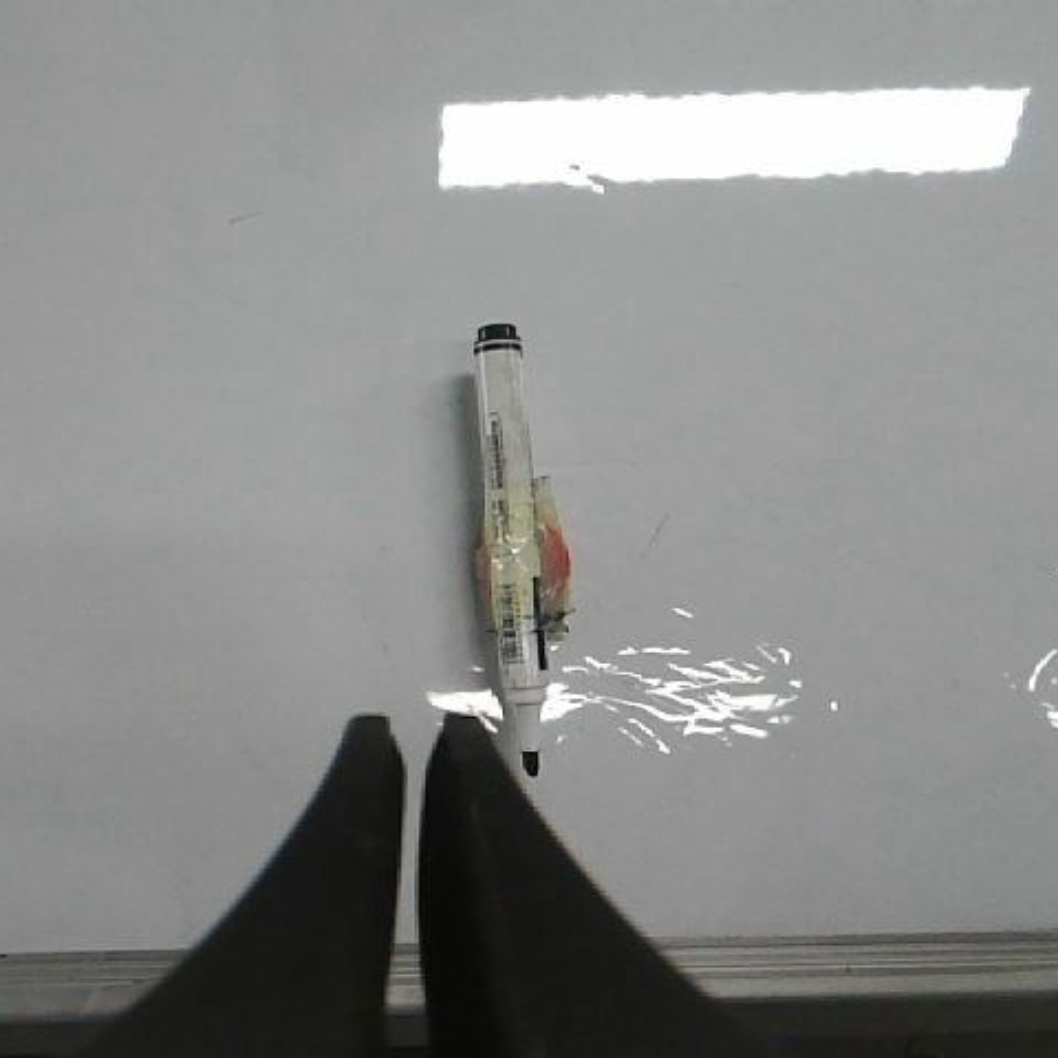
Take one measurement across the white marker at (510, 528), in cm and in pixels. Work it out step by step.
True size ≈ 13.7 cm
Endpoints: (491, 324), (533, 774)
Size in the image = √((533 - 491)² + (774 - 324)²) = 452 px
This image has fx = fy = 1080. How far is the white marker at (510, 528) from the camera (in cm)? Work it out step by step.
Distance = focal length × true size / size in the image = 1080 × 13.7 / 452 = 32.7 cm
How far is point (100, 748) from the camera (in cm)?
33.8
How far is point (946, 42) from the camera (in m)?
0.379
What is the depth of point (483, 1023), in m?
0.066
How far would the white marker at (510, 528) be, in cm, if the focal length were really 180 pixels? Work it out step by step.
Distance = focal length × true size / size in the image = 180 × 13.7 / 452 = 5.5 cm
